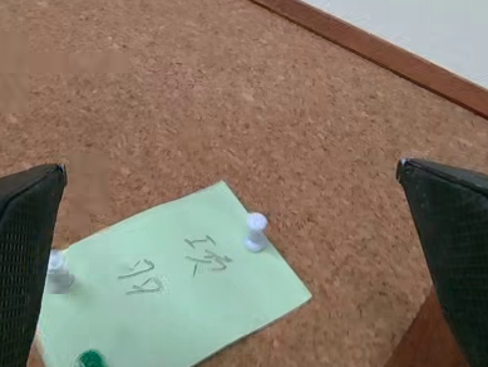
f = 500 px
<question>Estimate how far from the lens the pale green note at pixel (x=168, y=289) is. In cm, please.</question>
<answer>14.6 cm</answer>
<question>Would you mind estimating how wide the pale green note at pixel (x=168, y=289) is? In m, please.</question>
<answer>0.068 m</answer>
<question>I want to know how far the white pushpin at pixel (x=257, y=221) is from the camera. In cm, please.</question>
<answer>15.3 cm</answer>
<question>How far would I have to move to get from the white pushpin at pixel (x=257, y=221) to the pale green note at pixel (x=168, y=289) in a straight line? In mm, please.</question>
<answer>34 mm</answer>
